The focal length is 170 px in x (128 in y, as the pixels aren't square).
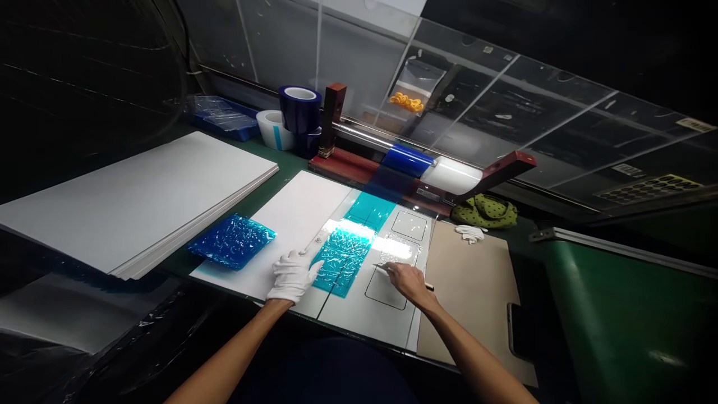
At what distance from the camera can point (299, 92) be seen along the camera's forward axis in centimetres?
50.1

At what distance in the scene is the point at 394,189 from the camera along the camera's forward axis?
58.4cm

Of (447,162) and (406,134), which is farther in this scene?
(406,134)

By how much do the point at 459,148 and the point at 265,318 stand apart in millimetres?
762

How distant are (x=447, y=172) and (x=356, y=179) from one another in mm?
288

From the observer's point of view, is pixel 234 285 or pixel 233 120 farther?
pixel 233 120

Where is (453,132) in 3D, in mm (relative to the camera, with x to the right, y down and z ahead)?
(296, -281, 530)

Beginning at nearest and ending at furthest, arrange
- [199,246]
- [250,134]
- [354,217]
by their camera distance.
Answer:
[199,246] < [354,217] < [250,134]

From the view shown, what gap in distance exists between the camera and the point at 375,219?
599 millimetres

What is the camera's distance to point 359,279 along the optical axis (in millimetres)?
467

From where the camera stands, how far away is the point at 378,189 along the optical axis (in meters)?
0.588

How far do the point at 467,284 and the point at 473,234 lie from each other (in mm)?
224

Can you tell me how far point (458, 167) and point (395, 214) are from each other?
10.58 inches

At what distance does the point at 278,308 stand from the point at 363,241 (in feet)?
0.949

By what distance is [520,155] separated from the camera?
0.425 metres

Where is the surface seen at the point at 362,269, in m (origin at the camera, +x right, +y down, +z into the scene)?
(0.019, 0.250, 0.482)

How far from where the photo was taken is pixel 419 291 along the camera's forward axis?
1.161 ft

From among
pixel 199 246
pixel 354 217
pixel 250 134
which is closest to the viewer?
pixel 199 246

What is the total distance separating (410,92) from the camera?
1.503ft

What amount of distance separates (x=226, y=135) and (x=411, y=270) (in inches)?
33.27

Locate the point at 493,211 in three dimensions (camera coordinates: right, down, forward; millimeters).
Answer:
(548, 52, 690)

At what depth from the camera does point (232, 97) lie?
70.4cm

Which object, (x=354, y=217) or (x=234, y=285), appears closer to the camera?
(x=234, y=285)
